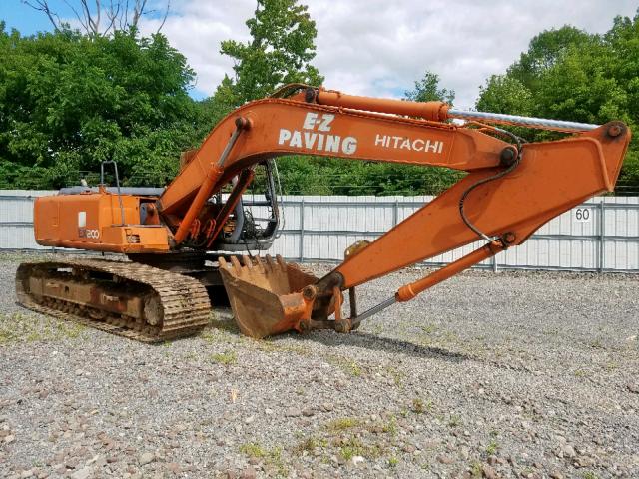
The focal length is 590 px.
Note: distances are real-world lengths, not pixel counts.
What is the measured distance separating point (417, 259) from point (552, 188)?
140cm

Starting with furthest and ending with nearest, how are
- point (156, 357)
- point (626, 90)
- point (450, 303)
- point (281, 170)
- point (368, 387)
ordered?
point (626, 90), point (281, 170), point (450, 303), point (156, 357), point (368, 387)

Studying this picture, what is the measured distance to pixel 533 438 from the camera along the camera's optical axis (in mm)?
3977

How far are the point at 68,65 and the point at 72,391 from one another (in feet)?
77.5

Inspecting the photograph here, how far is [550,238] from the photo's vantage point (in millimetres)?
14961

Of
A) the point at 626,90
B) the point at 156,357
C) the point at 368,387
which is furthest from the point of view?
the point at 626,90

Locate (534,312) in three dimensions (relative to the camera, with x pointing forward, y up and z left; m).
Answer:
(9.80, -1.22, -3.58)

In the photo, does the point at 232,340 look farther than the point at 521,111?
No

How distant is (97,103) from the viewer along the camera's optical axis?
925 inches

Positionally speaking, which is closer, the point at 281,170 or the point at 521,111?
the point at 281,170

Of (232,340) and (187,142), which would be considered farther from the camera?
(187,142)

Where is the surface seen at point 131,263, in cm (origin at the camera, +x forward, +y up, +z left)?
(763, -32, 244)

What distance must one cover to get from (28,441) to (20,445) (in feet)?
0.21

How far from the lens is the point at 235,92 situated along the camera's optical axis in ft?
97.8

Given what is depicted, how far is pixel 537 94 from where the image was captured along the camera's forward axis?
1267 inches

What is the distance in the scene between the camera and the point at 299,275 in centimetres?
756

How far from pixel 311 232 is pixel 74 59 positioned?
14938 millimetres

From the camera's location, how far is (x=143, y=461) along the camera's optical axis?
3650 millimetres

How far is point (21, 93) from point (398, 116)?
2661 cm

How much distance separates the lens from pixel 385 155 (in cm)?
575

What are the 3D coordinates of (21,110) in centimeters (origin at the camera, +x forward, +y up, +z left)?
(2759, 605, 1396)

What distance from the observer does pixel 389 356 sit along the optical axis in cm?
599

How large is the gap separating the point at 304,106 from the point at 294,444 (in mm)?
3505
